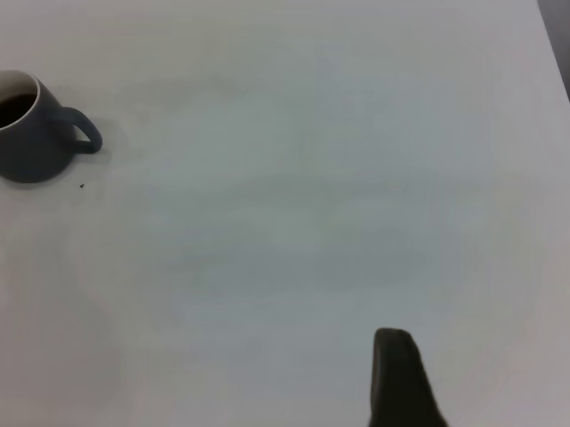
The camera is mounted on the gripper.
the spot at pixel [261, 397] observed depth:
45.8cm
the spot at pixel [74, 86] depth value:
63.2cm
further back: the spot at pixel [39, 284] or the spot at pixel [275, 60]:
The spot at pixel [275, 60]
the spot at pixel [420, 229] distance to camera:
53.3cm
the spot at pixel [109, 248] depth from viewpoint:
53.3cm
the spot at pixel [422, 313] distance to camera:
49.1cm
